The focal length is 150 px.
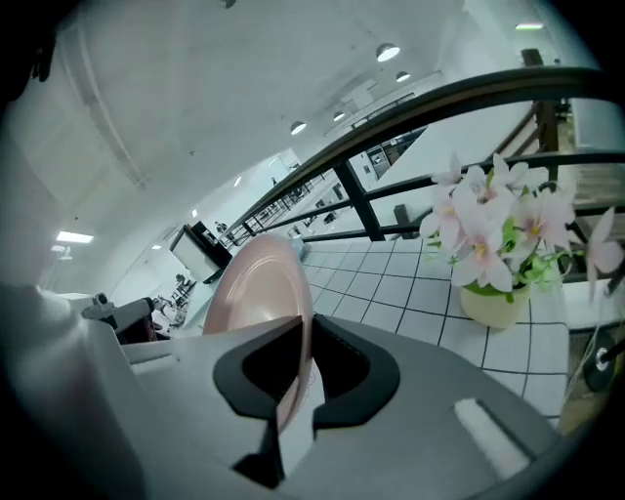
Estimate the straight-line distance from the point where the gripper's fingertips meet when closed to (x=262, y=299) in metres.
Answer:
0.09

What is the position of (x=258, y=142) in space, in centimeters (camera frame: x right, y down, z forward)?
(-177.6, -323.4, 398.2)

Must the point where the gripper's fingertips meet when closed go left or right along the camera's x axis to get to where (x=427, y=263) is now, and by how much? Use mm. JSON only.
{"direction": "right", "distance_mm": 235}

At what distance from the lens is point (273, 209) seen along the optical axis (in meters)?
5.46

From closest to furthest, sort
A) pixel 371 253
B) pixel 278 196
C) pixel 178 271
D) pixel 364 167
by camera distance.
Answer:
pixel 371 253 < pixel 278 196 < pixel 178 271 < pixel 364 167

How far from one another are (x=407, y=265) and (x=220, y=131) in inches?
193.80

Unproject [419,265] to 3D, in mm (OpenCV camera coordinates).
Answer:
(216, 45, 263)

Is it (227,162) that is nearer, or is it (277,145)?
(227,162)

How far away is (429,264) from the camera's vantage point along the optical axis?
0.814ft

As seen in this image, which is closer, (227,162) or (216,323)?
(216,323)

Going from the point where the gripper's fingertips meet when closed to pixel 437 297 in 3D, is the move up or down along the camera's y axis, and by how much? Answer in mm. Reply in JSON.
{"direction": "down", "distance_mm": 38}

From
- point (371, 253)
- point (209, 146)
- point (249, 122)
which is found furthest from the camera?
point (249, 122)

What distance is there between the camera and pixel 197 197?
127.36 inches

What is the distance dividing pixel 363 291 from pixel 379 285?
36mm

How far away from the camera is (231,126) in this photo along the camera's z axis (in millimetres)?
3133

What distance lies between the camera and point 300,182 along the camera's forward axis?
2.154 ft

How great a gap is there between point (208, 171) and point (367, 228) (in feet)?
14.58

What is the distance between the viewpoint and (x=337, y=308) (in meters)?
0.31

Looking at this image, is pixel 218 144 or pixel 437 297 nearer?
pixel 437 297

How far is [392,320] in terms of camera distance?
219 mm

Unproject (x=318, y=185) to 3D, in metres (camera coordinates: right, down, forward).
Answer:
(0.206, -2.501, 6.039)

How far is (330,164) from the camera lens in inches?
20.12

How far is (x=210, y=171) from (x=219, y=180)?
34.9 centimetres

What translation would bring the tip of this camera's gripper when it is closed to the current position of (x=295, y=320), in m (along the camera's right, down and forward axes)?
(-0.006, 0.000, -0.013)

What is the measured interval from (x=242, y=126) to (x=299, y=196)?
3.24m

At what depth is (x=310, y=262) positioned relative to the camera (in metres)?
0.53

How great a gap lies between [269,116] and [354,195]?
5116mm
